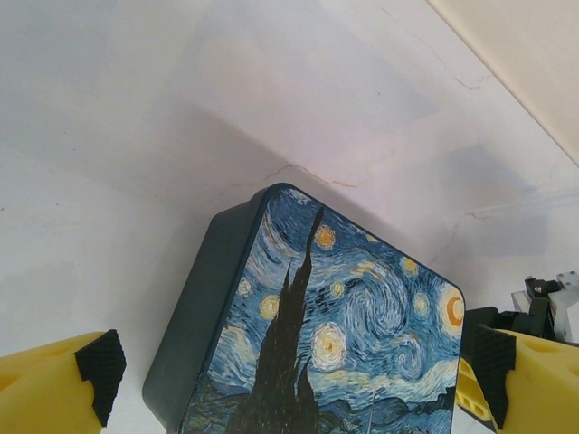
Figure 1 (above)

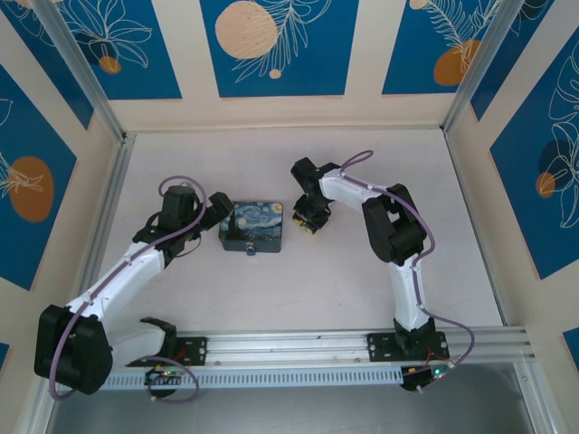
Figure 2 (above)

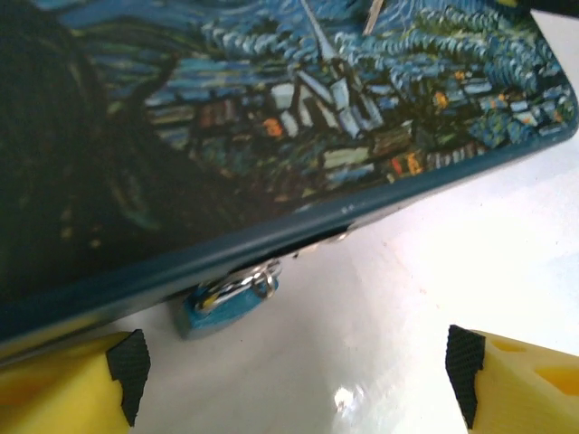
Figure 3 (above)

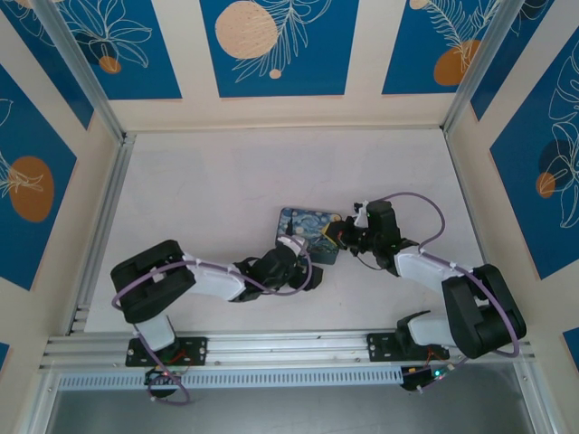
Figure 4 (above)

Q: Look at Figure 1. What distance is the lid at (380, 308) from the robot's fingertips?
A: ~11.8 cm
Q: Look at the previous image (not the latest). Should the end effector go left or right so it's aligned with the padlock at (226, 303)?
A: left
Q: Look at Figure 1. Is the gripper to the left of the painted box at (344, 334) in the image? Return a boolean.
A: true
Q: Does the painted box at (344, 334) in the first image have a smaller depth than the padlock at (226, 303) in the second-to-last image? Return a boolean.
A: false
